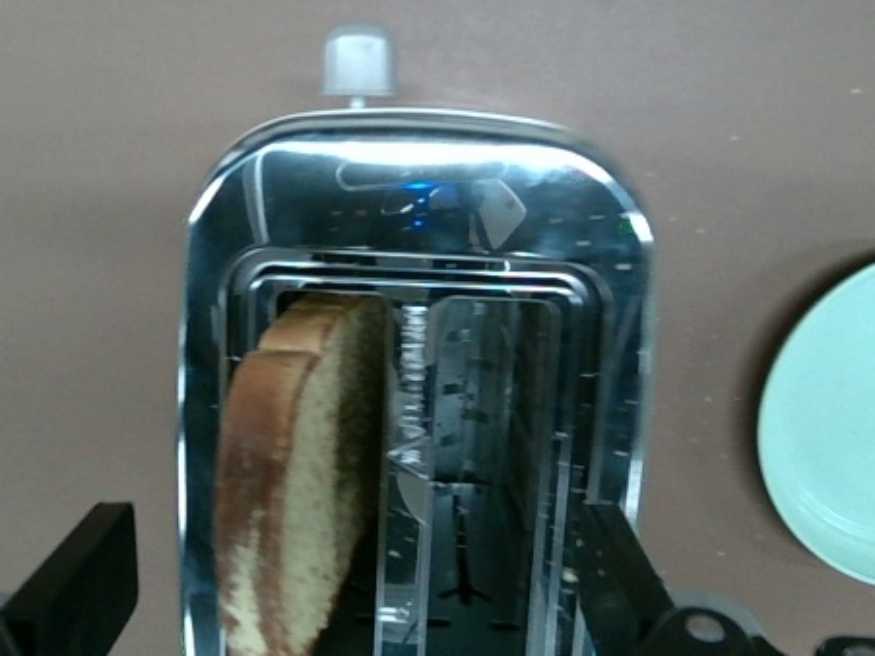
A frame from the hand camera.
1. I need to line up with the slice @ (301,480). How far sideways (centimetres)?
left by 2 cm
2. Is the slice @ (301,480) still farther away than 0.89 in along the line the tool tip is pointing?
yes
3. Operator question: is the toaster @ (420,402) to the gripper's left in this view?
no
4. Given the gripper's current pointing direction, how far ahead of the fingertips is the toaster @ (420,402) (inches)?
3 in
